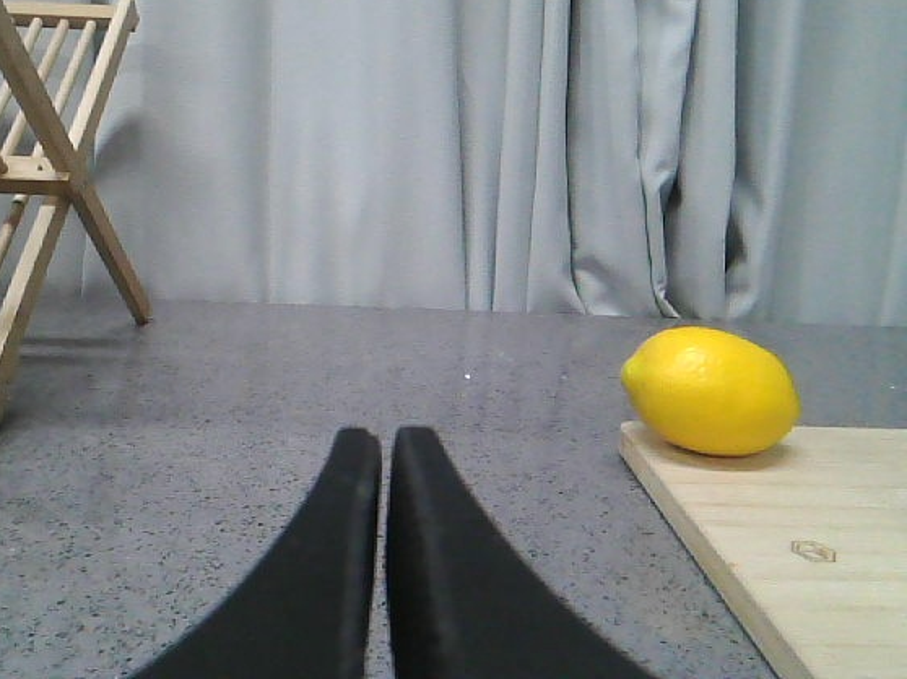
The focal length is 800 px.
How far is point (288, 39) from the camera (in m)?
0.751
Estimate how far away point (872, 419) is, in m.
0.537
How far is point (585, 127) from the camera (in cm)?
75.5
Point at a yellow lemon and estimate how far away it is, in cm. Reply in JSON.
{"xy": [714, 393], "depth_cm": 39.1}
